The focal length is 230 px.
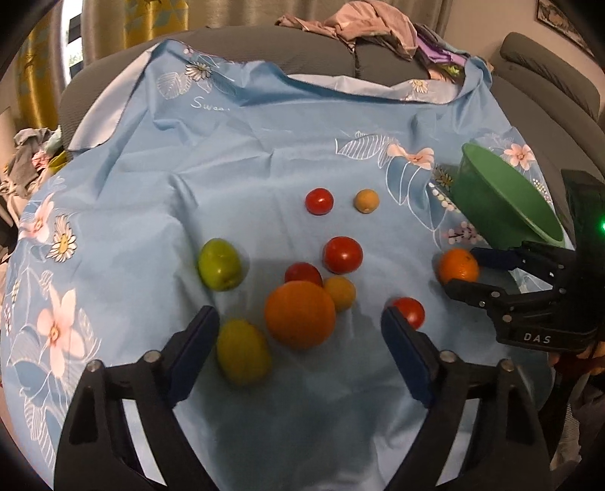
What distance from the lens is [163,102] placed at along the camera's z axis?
31.5 centimetres

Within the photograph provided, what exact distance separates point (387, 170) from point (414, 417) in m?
0.278

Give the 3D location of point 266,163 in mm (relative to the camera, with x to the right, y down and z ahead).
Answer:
(-41, -93, 244)

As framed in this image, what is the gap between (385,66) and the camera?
1.541 feet

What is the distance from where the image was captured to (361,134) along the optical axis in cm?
36.4

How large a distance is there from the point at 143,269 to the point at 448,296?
25.4 centimetres

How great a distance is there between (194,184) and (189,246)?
0.088 metres

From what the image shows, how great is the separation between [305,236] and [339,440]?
0.173 m

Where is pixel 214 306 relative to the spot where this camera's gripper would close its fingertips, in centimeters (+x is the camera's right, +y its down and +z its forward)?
(-6.6, 1.0, 3.1)

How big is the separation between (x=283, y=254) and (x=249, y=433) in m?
0.146

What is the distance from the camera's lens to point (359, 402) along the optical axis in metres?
0.126

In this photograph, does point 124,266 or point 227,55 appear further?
point 227,55

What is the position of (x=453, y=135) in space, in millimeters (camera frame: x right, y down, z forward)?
(430, -319, 503)

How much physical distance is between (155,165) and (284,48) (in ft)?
1.318

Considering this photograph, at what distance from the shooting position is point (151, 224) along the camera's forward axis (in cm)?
16.7

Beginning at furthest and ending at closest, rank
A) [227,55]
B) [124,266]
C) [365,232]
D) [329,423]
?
[227,55], [365,232], [124,266], [329,423]

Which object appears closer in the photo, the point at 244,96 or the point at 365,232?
the point at 365,232

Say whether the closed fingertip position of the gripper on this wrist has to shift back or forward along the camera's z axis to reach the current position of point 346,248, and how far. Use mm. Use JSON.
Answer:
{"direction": "forward", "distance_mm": 51}

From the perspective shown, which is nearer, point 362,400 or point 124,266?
point 362,400

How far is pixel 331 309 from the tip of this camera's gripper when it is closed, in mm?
21

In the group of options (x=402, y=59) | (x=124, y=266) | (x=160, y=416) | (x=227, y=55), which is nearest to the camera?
(x=160, y=416)

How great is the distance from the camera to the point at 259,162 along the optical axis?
241 millimetres

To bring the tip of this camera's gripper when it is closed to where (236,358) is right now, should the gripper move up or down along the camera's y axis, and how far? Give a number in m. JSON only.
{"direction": "down", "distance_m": 0.029}

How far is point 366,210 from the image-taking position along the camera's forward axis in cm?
23.6

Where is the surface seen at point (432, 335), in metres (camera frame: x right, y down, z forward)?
(0.107, 0.074, 0.161)

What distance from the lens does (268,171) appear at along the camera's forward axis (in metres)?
0.249

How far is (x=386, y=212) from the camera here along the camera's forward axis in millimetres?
250
